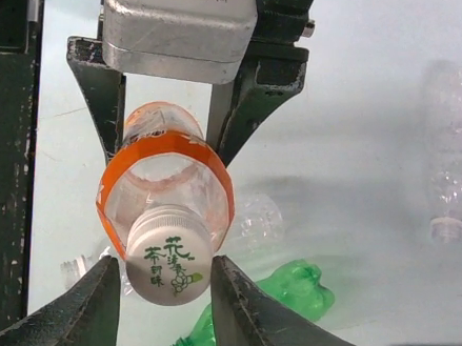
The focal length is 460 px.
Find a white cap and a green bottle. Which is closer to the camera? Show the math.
White cap: at (169, 251), depth ≈ 14.5 cm
Green bottle: at (290, 285), depth ≈ 41.4 cm
Depths: 14.5 < 41.4
Closer to the camera: white cap
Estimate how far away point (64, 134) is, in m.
0.475
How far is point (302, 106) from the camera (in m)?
0.535
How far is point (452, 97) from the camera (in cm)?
54.7
